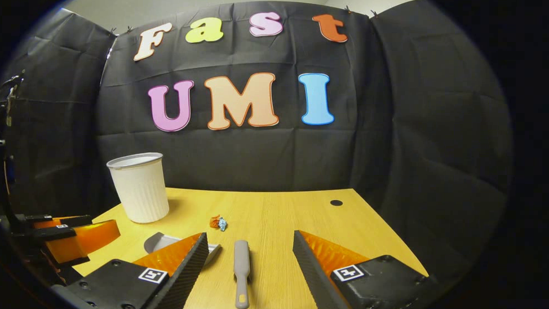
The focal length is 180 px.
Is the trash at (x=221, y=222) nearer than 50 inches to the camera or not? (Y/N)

Y

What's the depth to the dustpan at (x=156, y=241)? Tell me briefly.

Roughly 15.9 inches from the viewpoint.

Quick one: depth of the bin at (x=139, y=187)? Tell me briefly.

I'd estimate 19.0 inches.

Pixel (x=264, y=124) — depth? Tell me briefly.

Roughly 35.4 inches.

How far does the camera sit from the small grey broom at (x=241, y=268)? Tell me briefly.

It's roughly 11.8 inches from the lens.

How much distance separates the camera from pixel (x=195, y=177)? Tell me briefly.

Maybe 36.9 inches.

